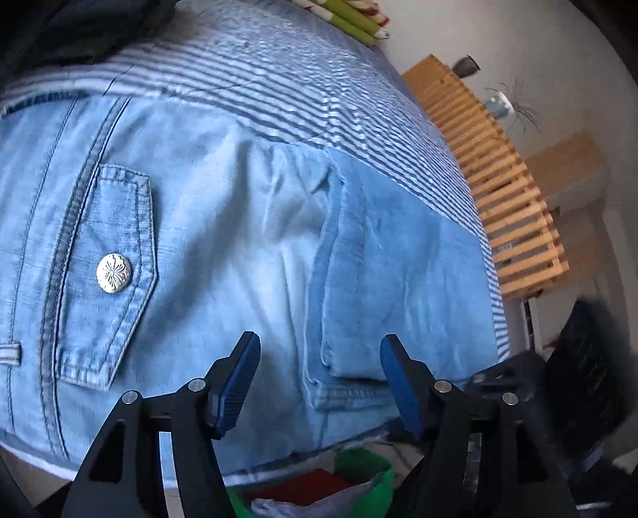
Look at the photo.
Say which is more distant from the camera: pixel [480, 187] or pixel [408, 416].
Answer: Looks like pixel [480, 187].
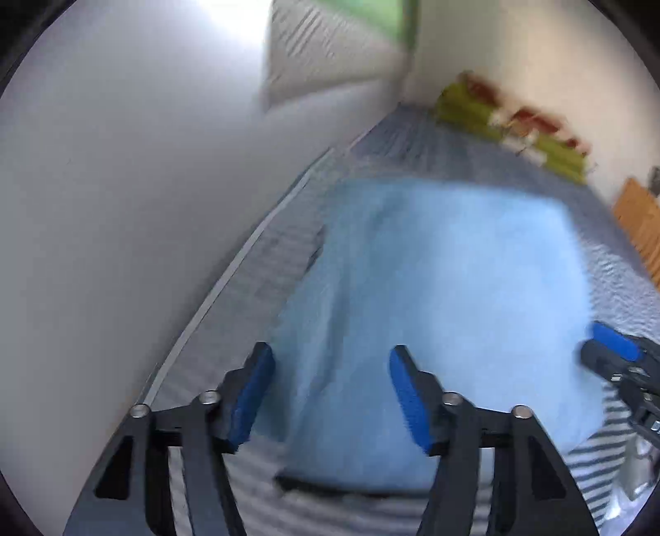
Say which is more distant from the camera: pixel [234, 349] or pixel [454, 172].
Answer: Looks like pixel [454, 172].
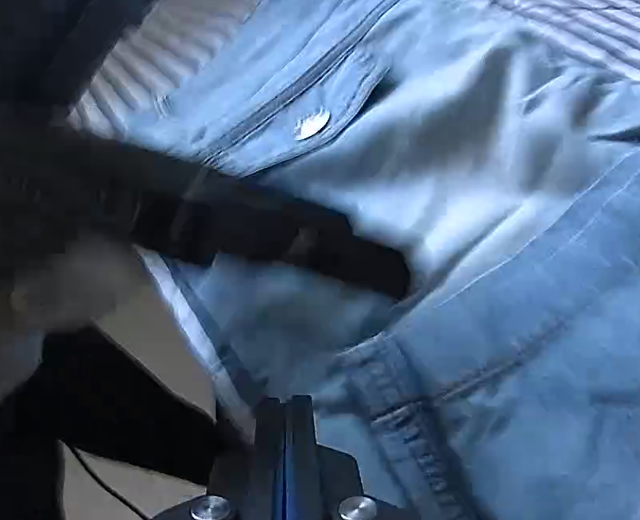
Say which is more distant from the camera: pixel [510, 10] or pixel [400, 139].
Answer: Looks like pixel [510, 10].
